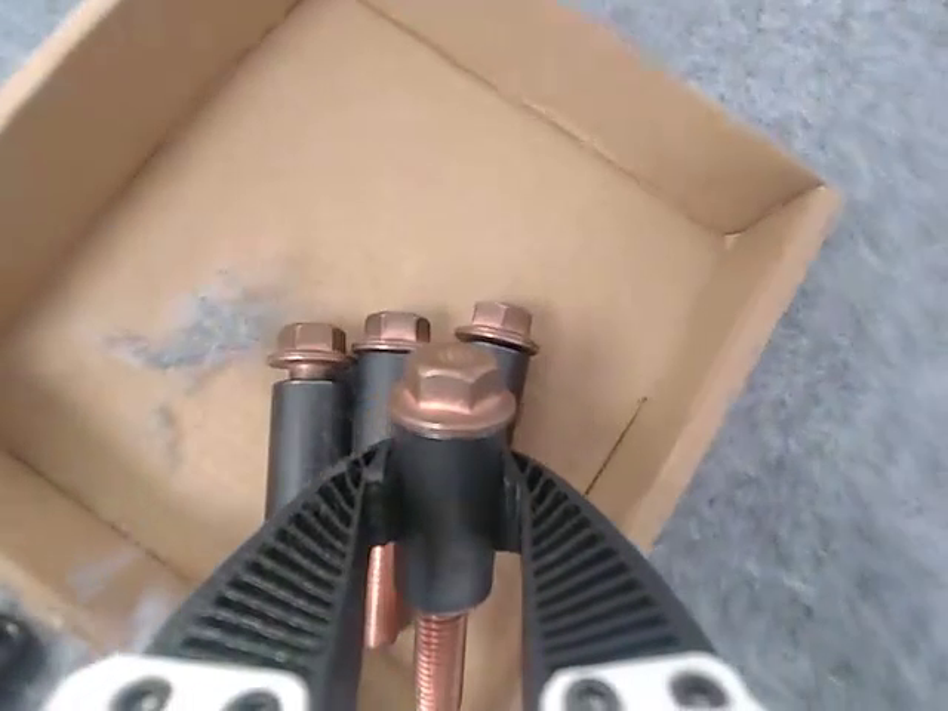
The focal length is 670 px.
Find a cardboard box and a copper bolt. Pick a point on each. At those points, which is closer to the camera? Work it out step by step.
Cardboard box: at (347, 159), depth: about 18.8 cm
Copper bolt: at (311, 348), depth: about 16.2 cm
Compare the depths: 16.2 < 18.8
Answer: copper bolt
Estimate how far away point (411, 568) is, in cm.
12.0
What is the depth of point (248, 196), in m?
0.184
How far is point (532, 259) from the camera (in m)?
0.185
